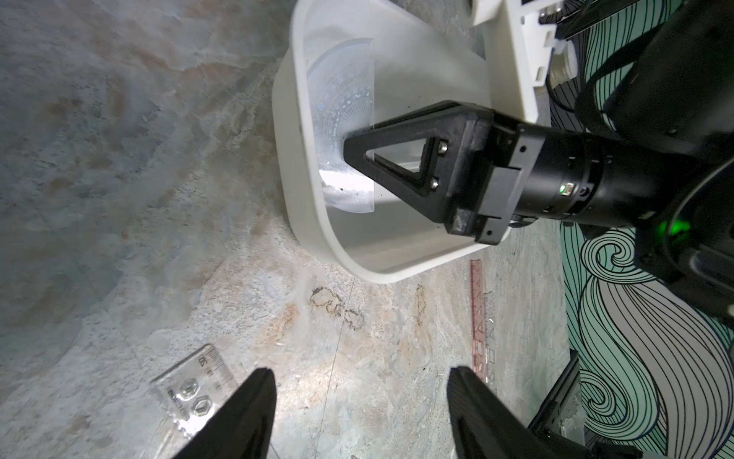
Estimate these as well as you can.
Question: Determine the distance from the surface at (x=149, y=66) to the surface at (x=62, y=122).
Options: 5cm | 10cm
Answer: 5cm

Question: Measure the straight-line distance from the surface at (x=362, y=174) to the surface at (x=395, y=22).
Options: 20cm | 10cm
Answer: 10cm

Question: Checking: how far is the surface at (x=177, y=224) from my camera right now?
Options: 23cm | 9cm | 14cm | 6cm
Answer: 14cm

